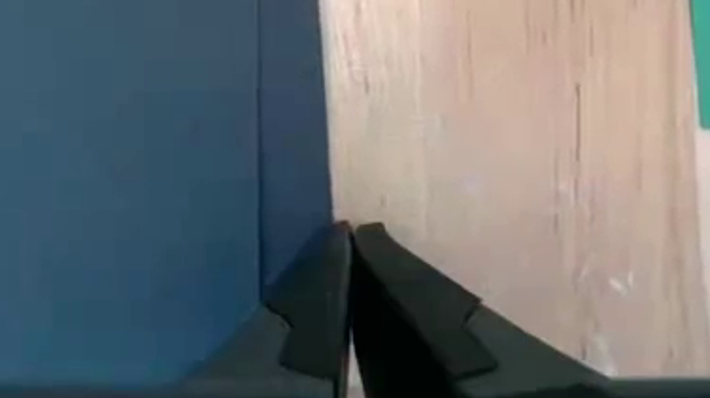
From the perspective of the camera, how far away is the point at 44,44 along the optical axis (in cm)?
10.1

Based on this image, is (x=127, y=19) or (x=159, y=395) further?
(x=127, y=19)

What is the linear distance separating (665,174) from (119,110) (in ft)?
0.325

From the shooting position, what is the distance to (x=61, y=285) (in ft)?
0.345

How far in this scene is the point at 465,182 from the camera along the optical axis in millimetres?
114

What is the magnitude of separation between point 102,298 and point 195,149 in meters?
0.031

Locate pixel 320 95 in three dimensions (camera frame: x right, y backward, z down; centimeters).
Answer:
(-0.6, -10.9, -1.9)

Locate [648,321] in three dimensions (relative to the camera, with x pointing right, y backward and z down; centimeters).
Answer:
(5.3, -12.0, 2.2)

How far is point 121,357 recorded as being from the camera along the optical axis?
107 millimetres

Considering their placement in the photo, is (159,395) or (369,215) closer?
(159,395)

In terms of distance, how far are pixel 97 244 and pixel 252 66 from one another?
0.137ft

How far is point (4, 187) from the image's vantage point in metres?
0.102

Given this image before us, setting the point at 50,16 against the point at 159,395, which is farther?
the point at 50,16

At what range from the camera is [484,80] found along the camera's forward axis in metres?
0.113

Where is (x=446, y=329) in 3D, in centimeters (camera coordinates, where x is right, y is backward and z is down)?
(1.0, -7.1, 1.4)

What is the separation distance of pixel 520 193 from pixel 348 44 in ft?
0.135

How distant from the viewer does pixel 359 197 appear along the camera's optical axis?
111 millimetres

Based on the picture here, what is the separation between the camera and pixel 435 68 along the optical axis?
11.1 centimetres

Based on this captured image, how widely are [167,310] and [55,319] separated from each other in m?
0.020

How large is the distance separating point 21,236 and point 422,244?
2.80 inches

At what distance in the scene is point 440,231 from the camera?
4.48 inches
